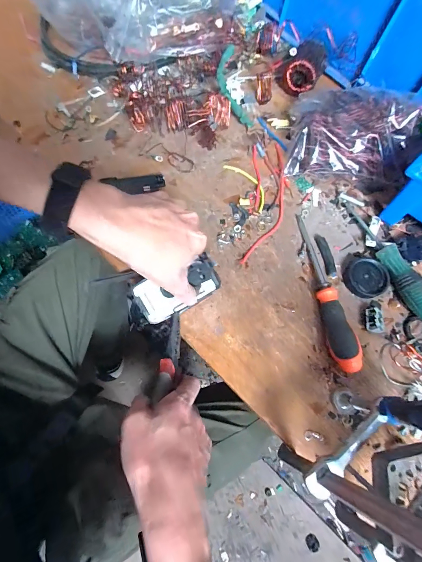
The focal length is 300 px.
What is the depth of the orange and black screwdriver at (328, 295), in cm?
37.8
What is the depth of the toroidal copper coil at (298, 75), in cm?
47.9
